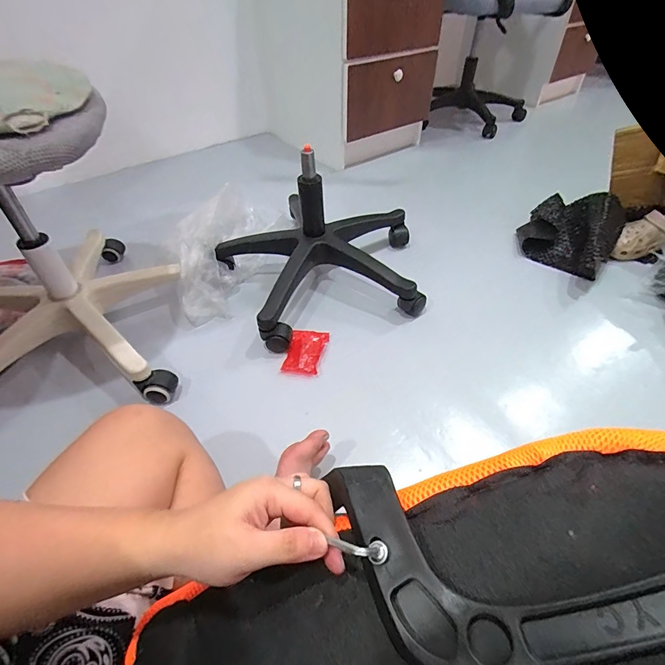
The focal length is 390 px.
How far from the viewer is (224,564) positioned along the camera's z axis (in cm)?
23.5

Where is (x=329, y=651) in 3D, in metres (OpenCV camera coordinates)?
(-0.002, 0.201, 0.244)

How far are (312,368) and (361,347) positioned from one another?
10.9 centimetres

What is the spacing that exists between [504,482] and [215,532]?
7.39 inches

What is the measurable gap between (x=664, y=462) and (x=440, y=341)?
534 millimetres

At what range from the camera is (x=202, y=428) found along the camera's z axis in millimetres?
655

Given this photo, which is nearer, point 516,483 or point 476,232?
point 516,483

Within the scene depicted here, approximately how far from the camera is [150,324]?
2.864ft

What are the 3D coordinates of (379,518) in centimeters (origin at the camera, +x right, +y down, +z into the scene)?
(3.2, 12.5, 26.0)

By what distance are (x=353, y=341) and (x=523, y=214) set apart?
73.0 centimetres

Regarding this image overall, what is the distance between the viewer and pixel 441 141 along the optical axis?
1.52 metres

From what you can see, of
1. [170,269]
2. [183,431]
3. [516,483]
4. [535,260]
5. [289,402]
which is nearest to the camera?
[516,483]

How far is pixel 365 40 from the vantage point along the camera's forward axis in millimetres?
1086

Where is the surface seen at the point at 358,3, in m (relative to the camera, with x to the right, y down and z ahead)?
(0.067, -0.844, 0.990)

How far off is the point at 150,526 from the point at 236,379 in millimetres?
481

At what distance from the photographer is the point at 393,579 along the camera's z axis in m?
0.24

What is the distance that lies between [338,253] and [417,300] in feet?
0.64

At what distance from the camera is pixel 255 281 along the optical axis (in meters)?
0.94

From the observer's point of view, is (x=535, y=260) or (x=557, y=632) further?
(x=535, y=260)

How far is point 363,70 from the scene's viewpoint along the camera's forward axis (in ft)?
3.77

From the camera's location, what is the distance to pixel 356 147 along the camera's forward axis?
131.3cm

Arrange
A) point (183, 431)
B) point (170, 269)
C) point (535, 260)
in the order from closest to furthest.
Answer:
point (183, 431) < point (170, 269) < point (535, 260)
